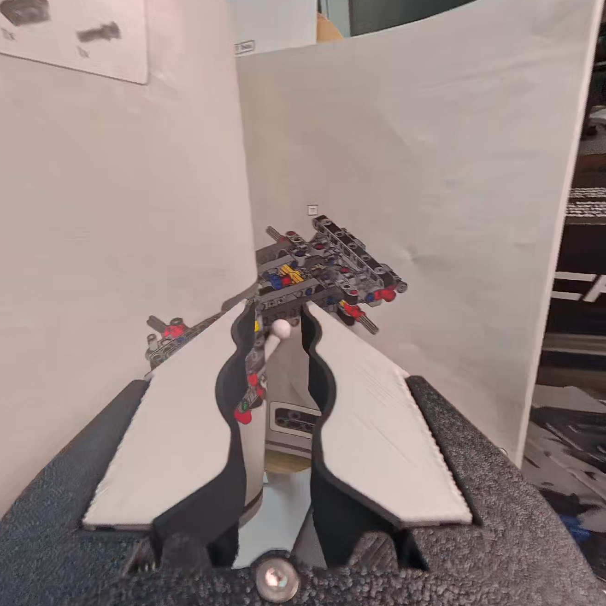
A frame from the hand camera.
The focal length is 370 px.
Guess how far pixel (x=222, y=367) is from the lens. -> 9.6 cm
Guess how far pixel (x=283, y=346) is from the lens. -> 18.8 cm
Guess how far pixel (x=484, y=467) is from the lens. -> 7.2 cm
